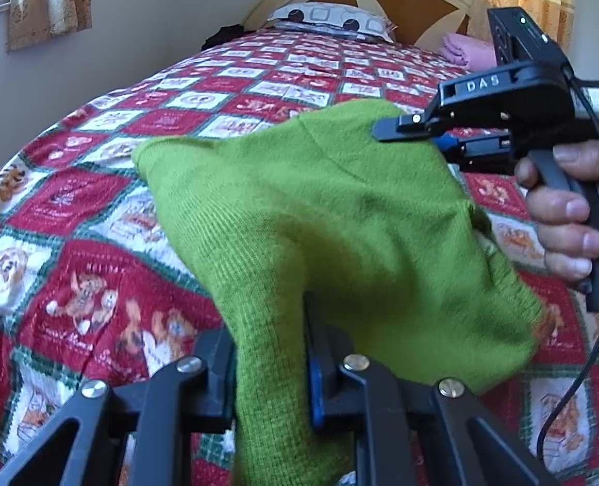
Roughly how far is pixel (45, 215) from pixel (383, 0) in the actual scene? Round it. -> Approx. 188 centimeters
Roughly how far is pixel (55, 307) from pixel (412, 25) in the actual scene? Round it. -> Approx. 195 centimeters
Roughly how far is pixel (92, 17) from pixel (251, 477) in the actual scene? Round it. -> Approx. 164 centimeters
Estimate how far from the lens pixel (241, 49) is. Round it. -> Approx. 82 centimeters
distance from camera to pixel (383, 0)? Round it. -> Approx. 134 centimeters
